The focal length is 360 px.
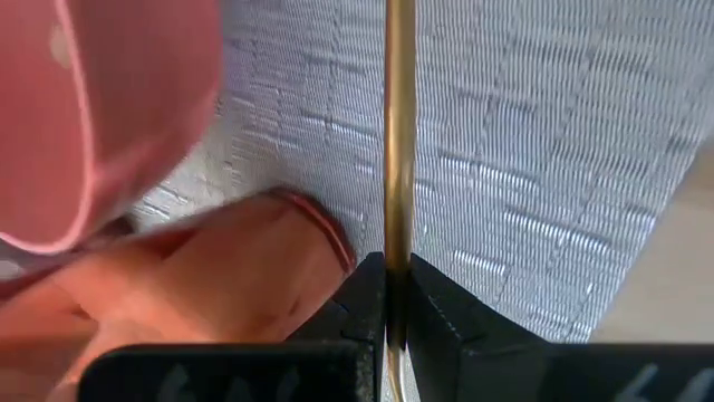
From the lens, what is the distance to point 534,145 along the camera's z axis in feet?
0.340

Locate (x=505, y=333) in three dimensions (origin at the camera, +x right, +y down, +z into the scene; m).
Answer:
(0.025, 0.022, 0.061)

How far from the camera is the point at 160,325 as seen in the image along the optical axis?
0.092 metres

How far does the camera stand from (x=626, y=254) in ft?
0.342

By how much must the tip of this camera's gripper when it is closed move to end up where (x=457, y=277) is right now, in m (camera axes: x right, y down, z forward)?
(0.026, 0.008, 0.023)

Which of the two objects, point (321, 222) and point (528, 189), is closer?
point (528, 189)

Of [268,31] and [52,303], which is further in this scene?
[268,31]

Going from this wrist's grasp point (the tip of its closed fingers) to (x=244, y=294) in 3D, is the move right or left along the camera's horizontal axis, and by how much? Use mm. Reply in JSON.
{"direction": "left", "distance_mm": 44}

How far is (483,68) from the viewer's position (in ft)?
0.333

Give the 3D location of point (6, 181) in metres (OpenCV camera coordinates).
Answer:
(-0.138, -0.009, 0.140)

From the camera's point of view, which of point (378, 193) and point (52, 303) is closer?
point (52, 303)

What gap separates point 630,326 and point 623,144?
0.193 feet

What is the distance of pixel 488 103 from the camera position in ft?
0.344

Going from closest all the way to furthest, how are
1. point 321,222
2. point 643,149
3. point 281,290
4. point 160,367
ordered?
1. point 160,367
2. point 643,149
3. point 281,290
4. point 321,222

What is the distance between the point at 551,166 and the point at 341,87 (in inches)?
2.79

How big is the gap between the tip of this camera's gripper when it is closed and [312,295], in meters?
0.033

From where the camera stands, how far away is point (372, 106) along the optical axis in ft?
0.398

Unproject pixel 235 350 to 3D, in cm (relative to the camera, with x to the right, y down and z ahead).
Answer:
(-1.2, 1.4, 3.5)

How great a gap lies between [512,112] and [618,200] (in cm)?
3.8

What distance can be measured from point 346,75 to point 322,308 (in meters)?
0.082

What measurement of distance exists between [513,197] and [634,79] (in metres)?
0.042

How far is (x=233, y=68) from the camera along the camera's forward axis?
0.464 feet

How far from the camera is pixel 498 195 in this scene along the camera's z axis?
11.4cm

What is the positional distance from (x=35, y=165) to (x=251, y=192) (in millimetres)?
86

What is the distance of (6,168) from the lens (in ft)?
0.466

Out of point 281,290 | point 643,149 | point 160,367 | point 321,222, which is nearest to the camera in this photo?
point 160,367

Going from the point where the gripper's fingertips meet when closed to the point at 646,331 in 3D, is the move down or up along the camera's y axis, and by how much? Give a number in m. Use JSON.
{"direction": "down", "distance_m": 0.020}
